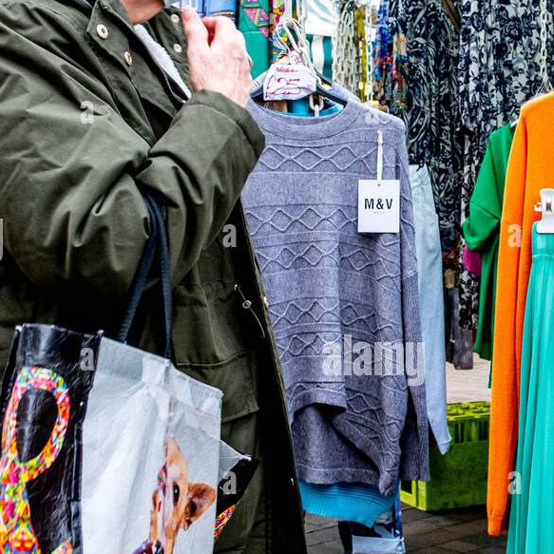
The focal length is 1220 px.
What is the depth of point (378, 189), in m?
3.750
